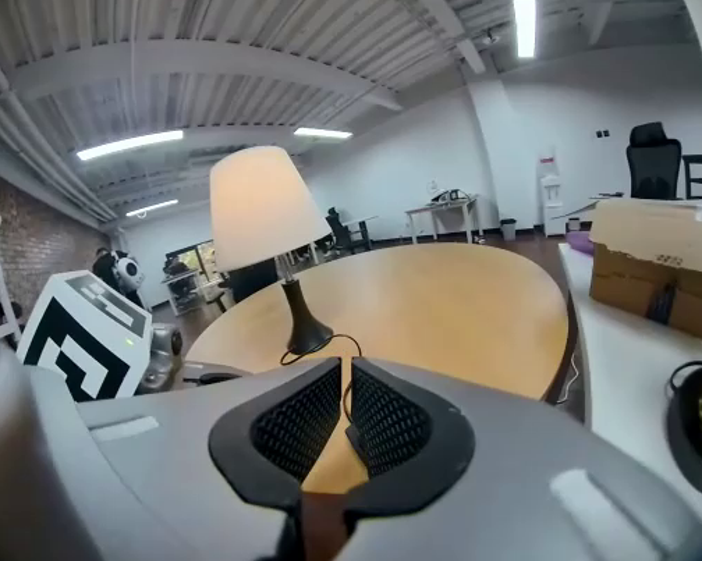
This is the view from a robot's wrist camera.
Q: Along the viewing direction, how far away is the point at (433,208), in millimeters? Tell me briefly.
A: Seen from the camera, the point at (433,208) lies at a depth of 2806mm.
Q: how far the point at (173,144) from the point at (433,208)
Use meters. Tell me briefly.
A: The distance from the point at (173,144) to the point at (433,208) is 4.197m.
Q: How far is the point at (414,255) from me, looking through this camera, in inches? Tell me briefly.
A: From where the picture was taken, the point at (414,255) is about 32.0in away.
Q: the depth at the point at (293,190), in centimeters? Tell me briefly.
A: Measured from the camera, the point at (293,190) is 28.8cm away.
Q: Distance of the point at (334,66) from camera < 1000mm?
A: Nope
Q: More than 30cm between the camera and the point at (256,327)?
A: Yep
